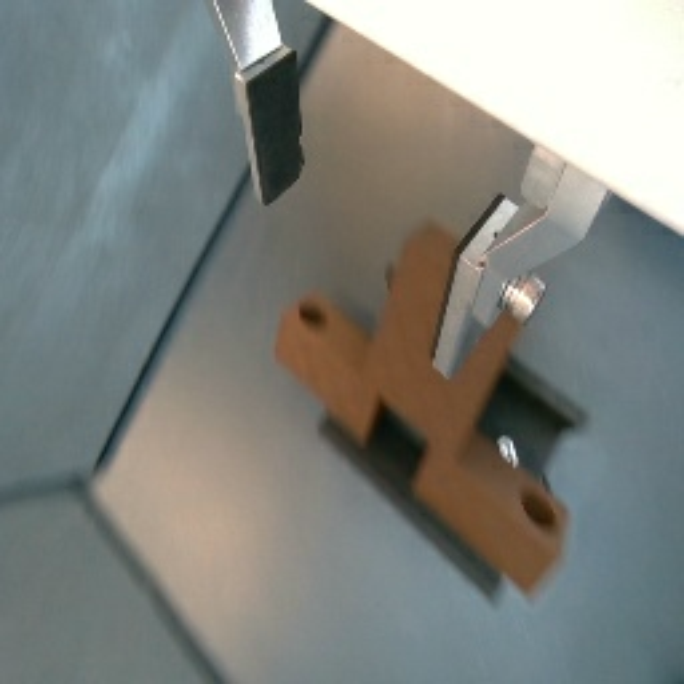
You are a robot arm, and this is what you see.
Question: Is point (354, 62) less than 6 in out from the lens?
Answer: No.

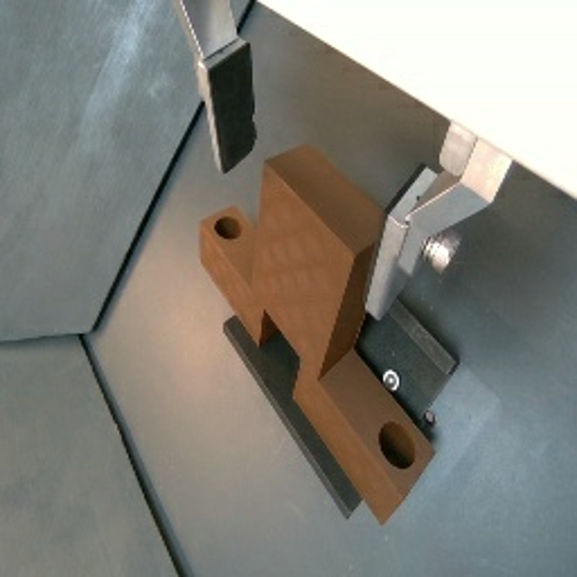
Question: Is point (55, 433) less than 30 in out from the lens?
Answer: Yes.

